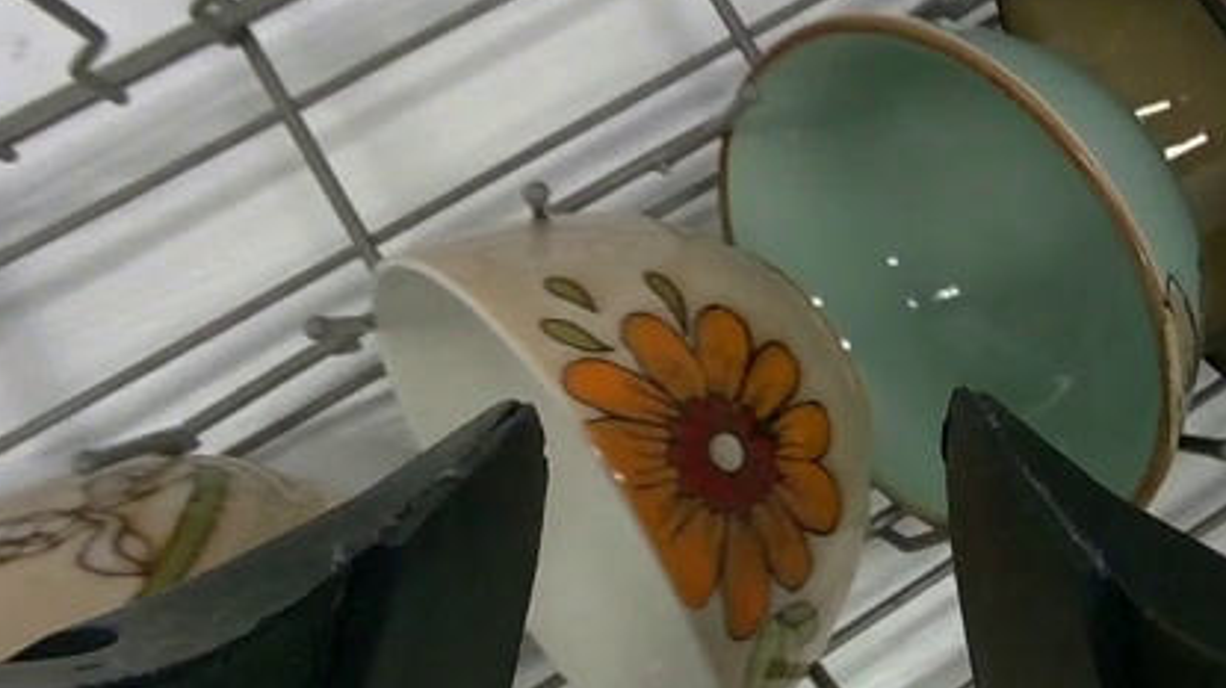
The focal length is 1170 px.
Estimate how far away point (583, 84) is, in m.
0.325
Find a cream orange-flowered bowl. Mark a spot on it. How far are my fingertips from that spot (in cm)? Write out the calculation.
Where the fingertips would meet: at (744, 425), depth ~ 14.9 cm
Cream orange-flowered bowl: at (698, 397), depth ~ 18.3 cm
Forward = object depth - fingertip depth = 18.3 - 14.9 = 3.4 cm
Right of the fingertips ~ -0.8 cm
Down from the fingertips ~ 0.0 cm
Total distance = sqrt(forward**2 + right**2 + down**2) = sqrt(3.4**2 + (-0.8)**2 + 0.0**2) = 3.5 cm
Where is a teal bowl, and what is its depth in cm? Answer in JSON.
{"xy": [979, 219], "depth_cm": 24.3}
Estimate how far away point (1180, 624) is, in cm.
7.5
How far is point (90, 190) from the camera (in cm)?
30.6
